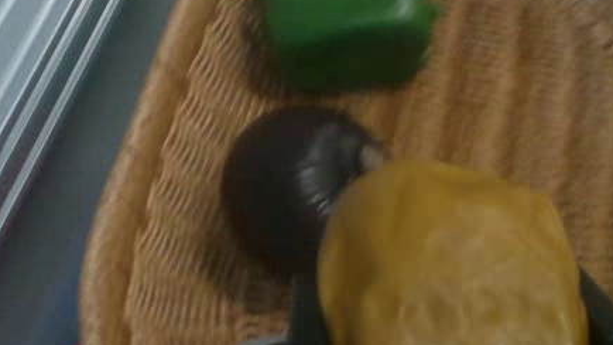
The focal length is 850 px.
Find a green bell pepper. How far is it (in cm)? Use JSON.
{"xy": [346, 9], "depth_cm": 39.3}
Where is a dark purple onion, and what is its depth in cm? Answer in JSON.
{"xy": [290, 184], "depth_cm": 34.7}
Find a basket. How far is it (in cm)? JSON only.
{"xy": [564, 86], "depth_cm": 41.2}
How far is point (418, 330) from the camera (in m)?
0.144
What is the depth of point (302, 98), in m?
0.437
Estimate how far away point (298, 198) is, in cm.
34.5
